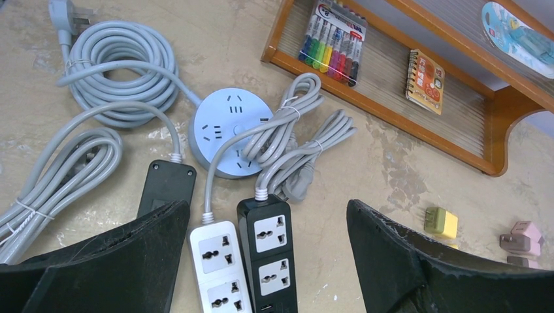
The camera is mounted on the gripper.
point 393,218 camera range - 43.9 cm
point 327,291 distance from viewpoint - 37.0 cm
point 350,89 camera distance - 43.5 cm
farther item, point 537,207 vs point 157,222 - point 537,207
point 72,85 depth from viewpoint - 28.4 cm
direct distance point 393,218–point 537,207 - 39.7 cm
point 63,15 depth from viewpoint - 29.1 cm
